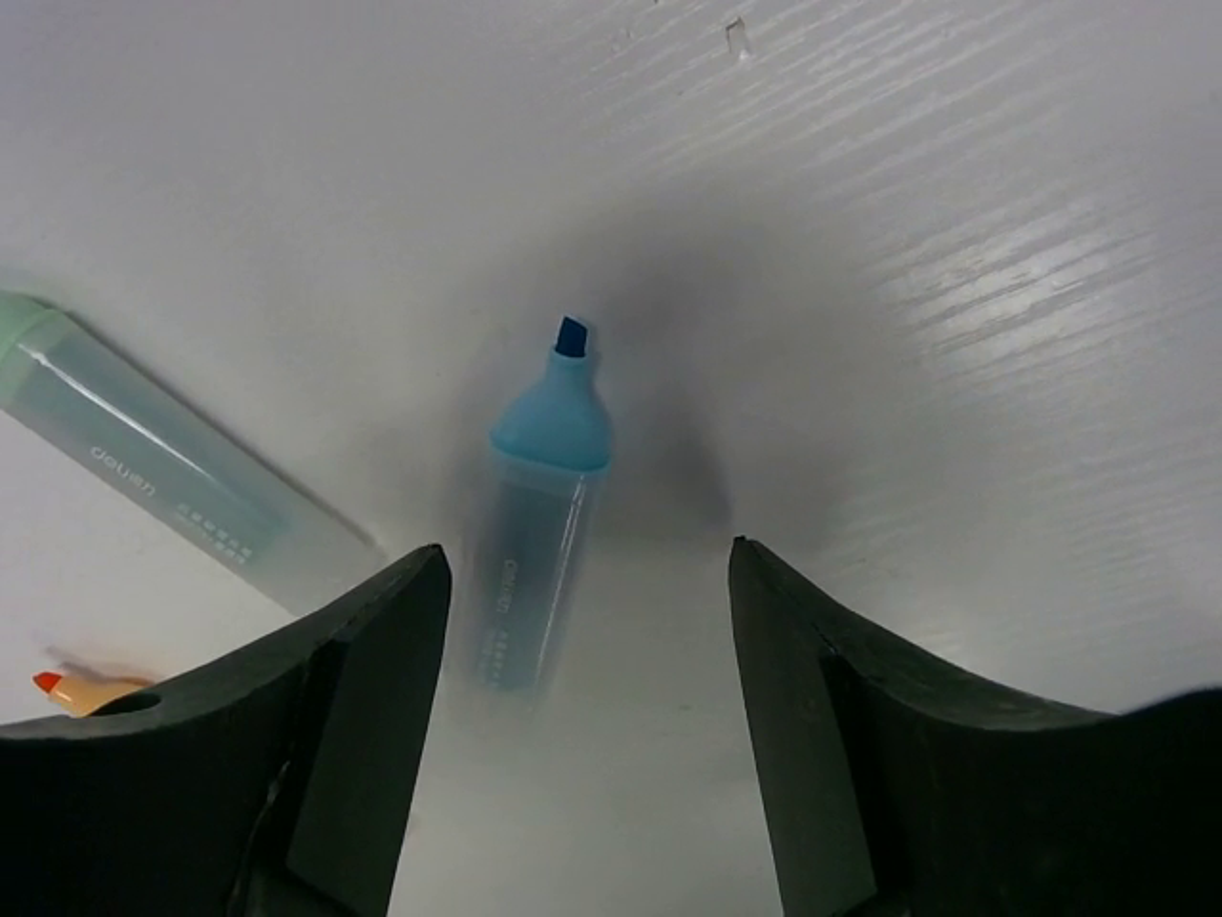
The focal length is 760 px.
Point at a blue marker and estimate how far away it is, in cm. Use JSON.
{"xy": [539, 545], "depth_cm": 15.1}
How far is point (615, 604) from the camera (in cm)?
17.0
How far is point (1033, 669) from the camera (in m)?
0.168
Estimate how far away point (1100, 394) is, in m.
0.136
